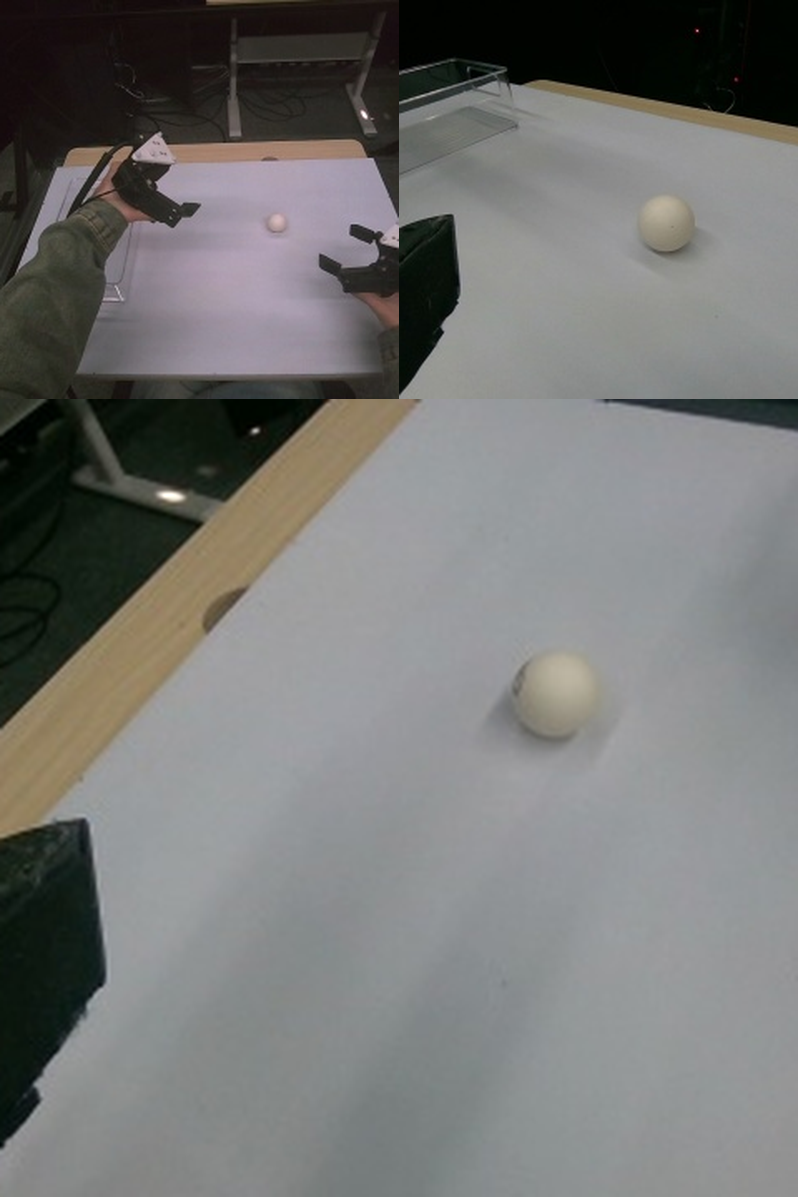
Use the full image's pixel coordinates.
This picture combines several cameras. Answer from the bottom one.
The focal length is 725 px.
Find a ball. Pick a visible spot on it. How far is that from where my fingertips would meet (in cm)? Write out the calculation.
Where the fingertips would meet: pixel (451, 846), depth: about 11.4 cm
Ball: pixel (554, 693), depth: about 32.2 cm
Ahead = object depth - fingertip depth = 32.2 - 11.4 = 20.8 cm
Right of the fingertips: about 6.4 cm
Down from the fingertips: about -5.4 cm
Total distance = sqrt(ahead^2 + right^2 + down^2) = sqrt(20.8^2 + 6.4^2 + (-5.4)^2) = 22.4 cm
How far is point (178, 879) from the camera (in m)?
0.341
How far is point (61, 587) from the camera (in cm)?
158.9
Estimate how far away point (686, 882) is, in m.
0.302
